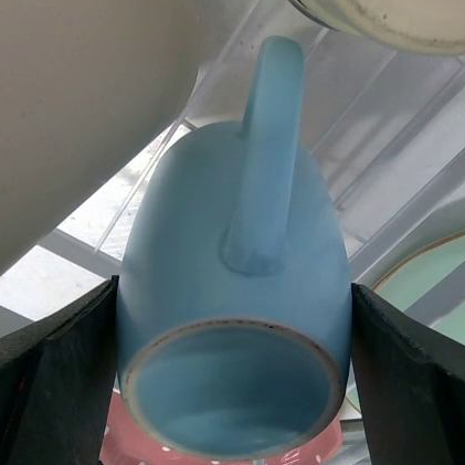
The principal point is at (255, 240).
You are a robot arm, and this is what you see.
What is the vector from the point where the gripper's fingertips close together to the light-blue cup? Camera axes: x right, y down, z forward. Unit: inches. 0.0, -0.2, -1.9
